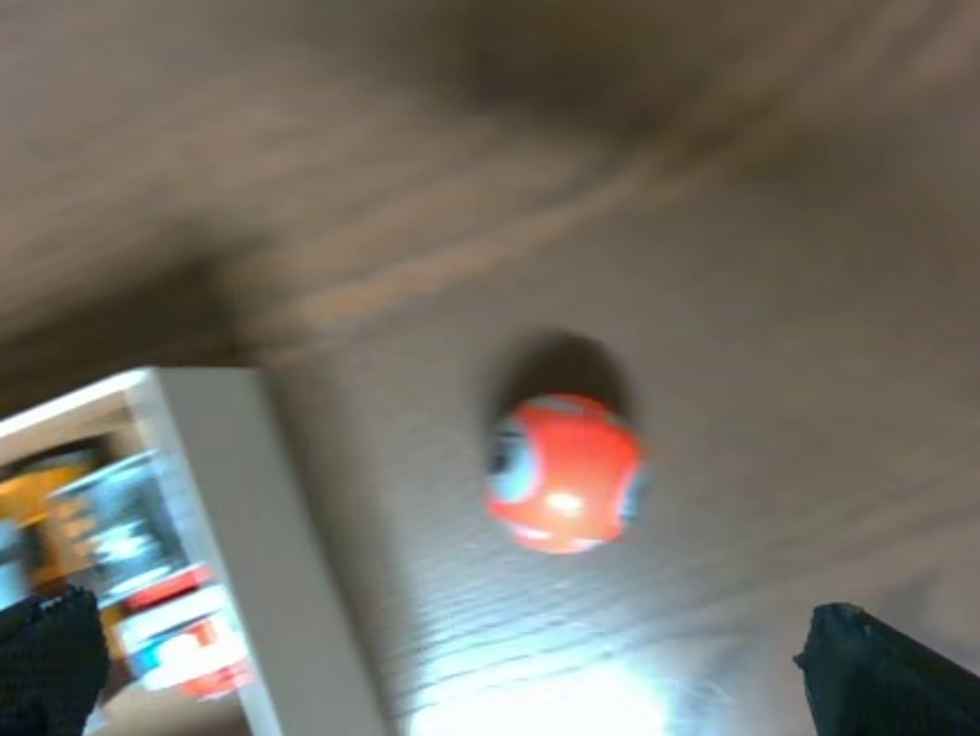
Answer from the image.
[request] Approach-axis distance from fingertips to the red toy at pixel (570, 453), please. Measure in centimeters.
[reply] About 15.4 cm
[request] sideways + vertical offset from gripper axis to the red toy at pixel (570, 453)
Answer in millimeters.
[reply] Right: 42 mm; down: 60 mm
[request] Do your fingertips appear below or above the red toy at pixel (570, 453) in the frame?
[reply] Below
